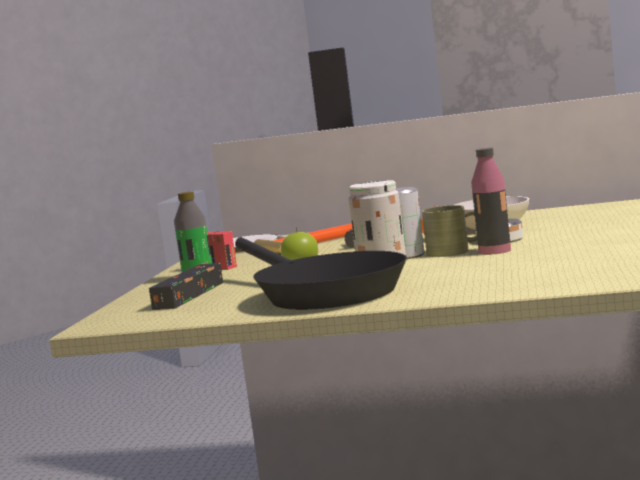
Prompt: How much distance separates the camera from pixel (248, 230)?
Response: about 8 ft

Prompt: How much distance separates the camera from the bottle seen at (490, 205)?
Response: about 6 ft

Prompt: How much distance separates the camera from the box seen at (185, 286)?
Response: about 5 ft

